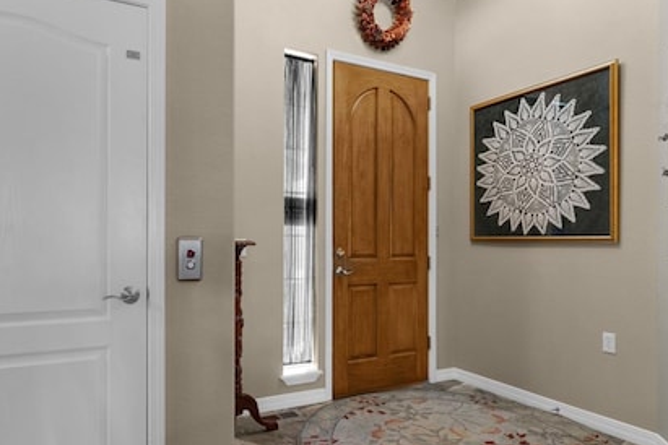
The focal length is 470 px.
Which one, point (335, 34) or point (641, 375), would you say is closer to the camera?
point (641, 375)

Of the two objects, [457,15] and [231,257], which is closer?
[231,257]

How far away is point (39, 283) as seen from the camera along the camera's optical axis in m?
1.62

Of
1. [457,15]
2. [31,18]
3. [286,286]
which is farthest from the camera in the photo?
[457,15]

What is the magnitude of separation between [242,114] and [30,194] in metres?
1.73

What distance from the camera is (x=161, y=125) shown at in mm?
1848

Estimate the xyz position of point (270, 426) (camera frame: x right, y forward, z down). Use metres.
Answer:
(-0.40, 2.81, 1.26)

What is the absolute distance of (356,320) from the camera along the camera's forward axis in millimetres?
3601

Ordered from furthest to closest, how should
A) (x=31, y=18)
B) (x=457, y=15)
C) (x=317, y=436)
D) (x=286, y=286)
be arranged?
(x=457, y=15) > (x=286, y=286) > (x=317, y=436) > (x=31, y=18)

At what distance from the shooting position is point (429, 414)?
126 inches

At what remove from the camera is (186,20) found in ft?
6.34

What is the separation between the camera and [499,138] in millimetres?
3781

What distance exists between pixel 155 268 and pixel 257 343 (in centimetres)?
151

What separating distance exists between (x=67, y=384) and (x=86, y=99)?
1.08 metres

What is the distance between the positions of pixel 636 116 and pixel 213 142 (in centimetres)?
254

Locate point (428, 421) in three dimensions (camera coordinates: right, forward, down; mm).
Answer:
(596, 3083, 1301)

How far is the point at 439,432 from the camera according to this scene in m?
2.91

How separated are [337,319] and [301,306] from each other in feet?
0.95

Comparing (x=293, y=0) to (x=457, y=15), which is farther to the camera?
(x=457, y=15)

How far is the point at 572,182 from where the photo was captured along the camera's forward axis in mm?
3324

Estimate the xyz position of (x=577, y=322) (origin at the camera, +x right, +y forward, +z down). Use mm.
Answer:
(1586, 3279, 671)

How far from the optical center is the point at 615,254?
10.2 ft

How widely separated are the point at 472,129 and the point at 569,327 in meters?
1.69
